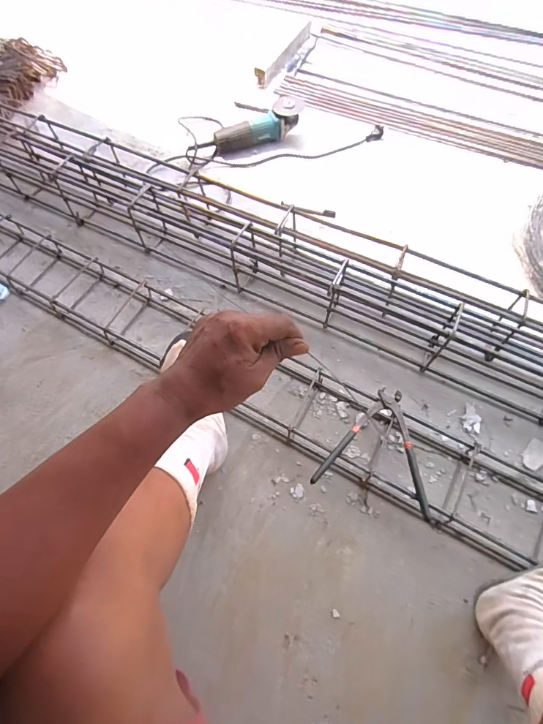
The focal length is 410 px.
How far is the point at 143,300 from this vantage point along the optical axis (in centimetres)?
98.4

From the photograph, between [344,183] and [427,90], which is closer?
[344,183]

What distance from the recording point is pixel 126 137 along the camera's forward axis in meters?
1.331

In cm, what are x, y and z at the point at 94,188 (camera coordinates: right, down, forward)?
(-47.3, -46.5, 109.0)

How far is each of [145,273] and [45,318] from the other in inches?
10.10

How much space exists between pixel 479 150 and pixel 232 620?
1376mm

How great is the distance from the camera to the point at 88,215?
3.654 feet

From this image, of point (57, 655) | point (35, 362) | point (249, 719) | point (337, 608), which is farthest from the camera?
point (35, 362)

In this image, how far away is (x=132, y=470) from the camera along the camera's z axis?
0.301 m

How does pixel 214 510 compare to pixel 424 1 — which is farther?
pixel 424 1

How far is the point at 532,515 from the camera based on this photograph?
729 millimetres

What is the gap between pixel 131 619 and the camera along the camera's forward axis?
32.2 cm

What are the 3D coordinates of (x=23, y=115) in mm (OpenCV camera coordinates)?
(-837, -832, 1372)

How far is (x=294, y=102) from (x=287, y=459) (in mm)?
1039

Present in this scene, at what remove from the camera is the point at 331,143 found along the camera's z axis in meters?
1.271

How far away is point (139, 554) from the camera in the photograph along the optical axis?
374 millimetres

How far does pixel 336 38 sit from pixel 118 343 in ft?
5.058

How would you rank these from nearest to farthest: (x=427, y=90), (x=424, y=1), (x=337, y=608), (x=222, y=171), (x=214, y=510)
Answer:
(x=337, y=608)
(x=214, y=510)
(x=222, y=171)
(x=427, y=90)
(x=424, y=1)

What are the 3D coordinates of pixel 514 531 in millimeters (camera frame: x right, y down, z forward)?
(429, 300, 720)

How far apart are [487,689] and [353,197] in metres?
1.150

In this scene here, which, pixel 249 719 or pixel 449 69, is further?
pixel 449 69

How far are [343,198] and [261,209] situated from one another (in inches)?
10.12

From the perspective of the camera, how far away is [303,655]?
0.636 m
